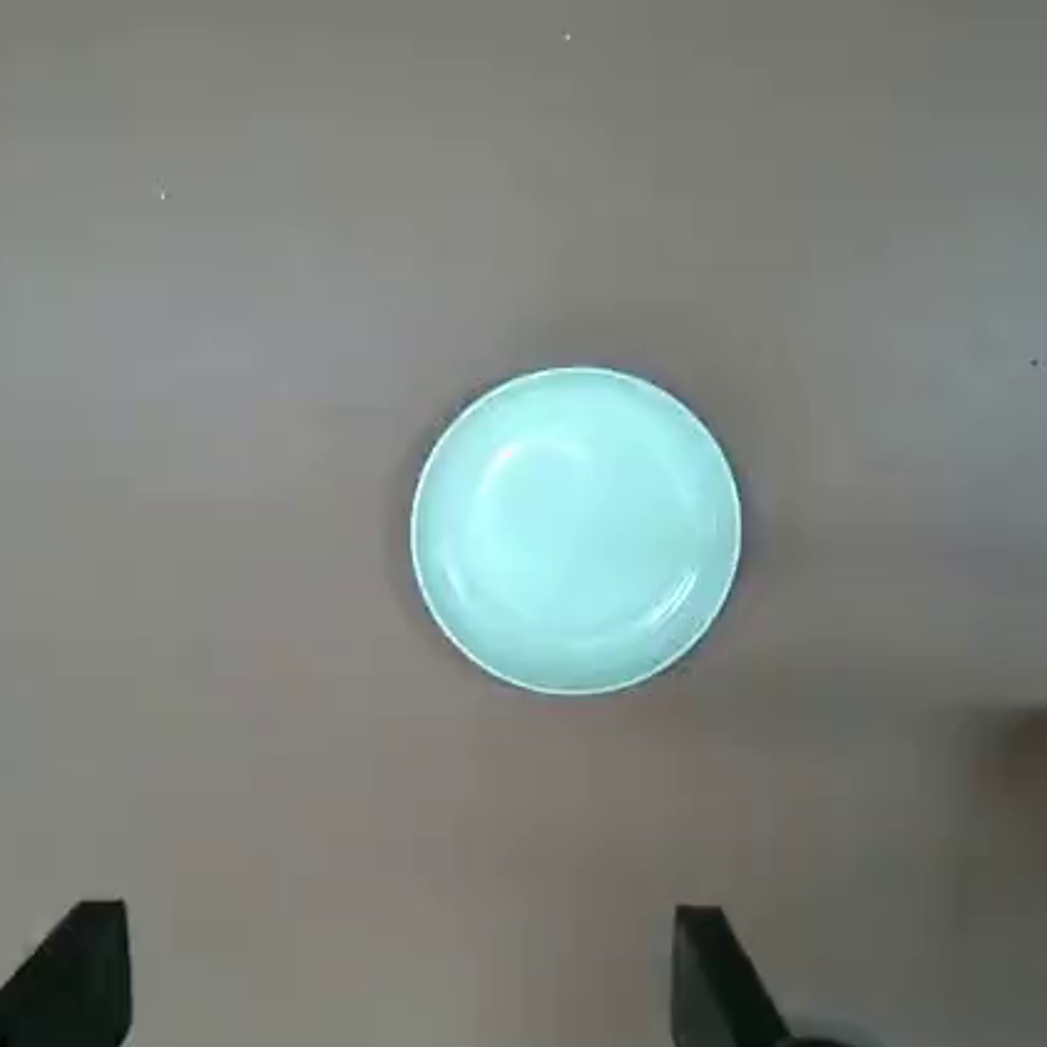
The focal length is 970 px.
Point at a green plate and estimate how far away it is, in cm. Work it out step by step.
Location: (578, 498)
Edges: (411, 532), (739, 532)
Span in pixels = 739 - 411 = 328 px
Actual span ~ 20.1 cm
Distance = focal length * actual span / span in pixels = 970 * 20.1 / 328 = 59.4 cm
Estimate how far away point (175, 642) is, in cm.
64.6
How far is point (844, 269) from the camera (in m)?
0.58
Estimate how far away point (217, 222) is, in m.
0.60
